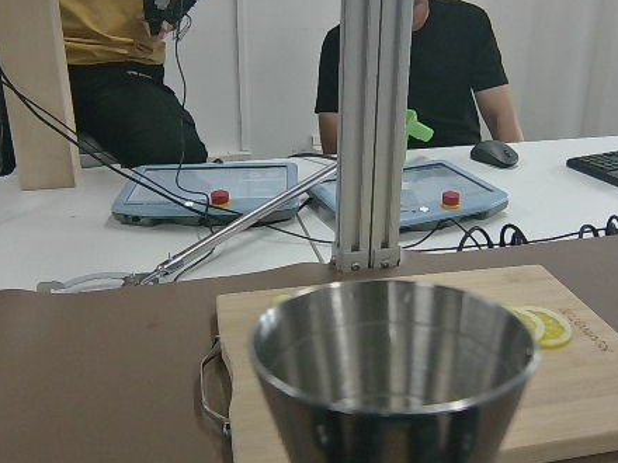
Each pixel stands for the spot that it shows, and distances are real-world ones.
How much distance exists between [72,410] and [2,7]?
0.827 meters

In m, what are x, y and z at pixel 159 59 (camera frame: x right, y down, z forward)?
(-0.375, -0.433, 1.638)

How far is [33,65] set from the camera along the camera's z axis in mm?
1111

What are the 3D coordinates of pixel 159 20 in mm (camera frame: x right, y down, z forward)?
(-282, -400, 1228)

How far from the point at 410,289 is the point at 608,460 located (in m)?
0.260

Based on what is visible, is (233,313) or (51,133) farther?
(51,133)

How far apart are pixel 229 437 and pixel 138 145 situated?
1070mm

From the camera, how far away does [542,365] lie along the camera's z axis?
0.505 metres

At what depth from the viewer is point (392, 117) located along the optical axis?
0.613 m

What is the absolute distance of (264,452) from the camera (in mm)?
422

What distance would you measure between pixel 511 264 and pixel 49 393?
0.462 m

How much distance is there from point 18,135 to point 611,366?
1019mm

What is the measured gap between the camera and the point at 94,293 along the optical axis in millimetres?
642

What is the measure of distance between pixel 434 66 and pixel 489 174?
473 mm

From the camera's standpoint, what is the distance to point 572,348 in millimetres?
525

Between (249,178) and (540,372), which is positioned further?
(249,178)

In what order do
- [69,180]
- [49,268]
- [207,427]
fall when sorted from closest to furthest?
[207,427] < [49,268] < [69,180]

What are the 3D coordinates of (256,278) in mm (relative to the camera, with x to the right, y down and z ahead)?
(-53, 47, 660)

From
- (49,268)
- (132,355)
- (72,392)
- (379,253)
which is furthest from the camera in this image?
(49,268)

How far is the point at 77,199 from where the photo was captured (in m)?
1.151

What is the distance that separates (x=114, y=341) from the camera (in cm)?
56.7

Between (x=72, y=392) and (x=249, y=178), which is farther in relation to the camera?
(x=249, y=178)

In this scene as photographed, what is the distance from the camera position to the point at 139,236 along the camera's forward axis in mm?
1010
